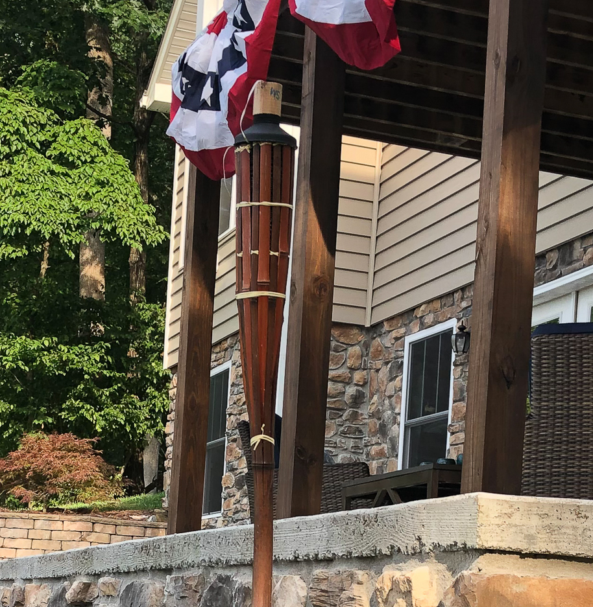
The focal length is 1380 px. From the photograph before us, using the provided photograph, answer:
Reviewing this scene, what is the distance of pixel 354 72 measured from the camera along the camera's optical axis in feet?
19.8

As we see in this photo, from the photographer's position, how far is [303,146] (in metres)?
4.61

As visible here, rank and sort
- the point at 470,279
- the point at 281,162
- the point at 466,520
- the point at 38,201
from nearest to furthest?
the point at 466,520, the point at 281,162, the point at 470,279, the point at 38,201

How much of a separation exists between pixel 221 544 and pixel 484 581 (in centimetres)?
167

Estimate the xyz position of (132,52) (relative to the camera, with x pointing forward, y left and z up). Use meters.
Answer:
(21.97, 2.58, 3.95)

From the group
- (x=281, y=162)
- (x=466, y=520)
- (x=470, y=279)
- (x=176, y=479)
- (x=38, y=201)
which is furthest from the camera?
(x=38, y=201)

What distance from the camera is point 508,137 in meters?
3.43

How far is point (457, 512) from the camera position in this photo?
273 centimetres

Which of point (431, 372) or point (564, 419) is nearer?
point (564, 419)

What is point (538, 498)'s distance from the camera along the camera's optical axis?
2704 mm

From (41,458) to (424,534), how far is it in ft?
47.0

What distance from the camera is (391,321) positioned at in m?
11.0

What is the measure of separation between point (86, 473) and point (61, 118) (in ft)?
19.8

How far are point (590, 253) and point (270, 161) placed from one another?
506cm

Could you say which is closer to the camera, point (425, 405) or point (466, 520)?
point (466, 520)

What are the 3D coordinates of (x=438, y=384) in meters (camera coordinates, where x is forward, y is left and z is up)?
(9.99, -1.03, -0.59)

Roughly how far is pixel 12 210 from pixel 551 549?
16.1 meters

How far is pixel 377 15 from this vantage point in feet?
13.8

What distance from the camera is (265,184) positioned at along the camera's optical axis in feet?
10.5

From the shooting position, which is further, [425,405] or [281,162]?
[425,405]

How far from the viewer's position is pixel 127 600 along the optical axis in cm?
510

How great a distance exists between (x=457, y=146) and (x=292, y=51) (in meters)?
1.40

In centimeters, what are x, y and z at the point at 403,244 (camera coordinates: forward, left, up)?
(1077, -83, 45)
